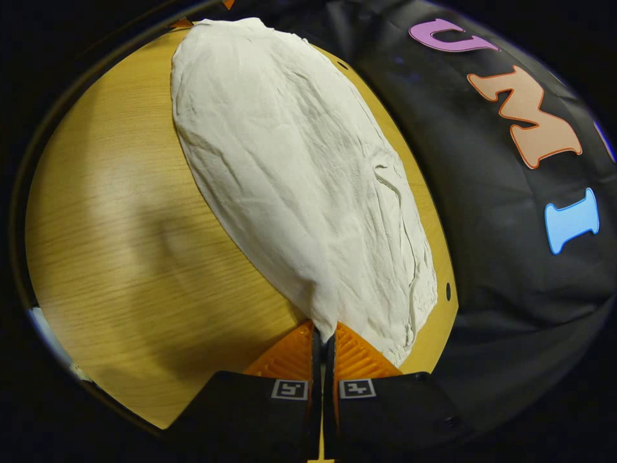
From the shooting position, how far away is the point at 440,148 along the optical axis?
500mm

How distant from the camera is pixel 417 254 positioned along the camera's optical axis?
11.91 inches

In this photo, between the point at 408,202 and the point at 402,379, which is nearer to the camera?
the point at 402,379

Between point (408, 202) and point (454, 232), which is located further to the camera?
point (454, 232)

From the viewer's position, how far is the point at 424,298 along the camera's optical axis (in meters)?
0.27

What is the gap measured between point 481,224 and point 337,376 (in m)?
0.64

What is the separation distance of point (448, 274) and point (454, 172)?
35.3 cm

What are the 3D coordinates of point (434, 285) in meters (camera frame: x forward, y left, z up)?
(0.307, -0.224, -0.110)

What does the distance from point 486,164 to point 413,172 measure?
0.25m

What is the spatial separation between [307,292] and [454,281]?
66.7 centimetres

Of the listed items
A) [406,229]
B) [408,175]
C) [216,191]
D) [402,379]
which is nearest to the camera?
[402,379]

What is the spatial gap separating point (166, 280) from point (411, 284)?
283 mm

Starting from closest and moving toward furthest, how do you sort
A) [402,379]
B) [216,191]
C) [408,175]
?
[402,379]
[216,191]
[408,175]

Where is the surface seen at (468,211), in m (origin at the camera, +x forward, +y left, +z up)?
(0.484, -0.483, 0.072)

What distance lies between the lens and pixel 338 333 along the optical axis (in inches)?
4.68

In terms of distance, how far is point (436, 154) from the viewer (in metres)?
0.52

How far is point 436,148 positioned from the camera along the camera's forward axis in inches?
20.06

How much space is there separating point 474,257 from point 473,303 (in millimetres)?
206

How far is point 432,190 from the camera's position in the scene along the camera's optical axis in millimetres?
570

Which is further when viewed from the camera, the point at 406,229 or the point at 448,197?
the point at 448,197

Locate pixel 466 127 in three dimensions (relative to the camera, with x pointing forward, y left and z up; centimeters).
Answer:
(41.2, -47.4, 37.3)

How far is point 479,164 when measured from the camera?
41.8 cm

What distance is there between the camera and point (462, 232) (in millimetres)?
518
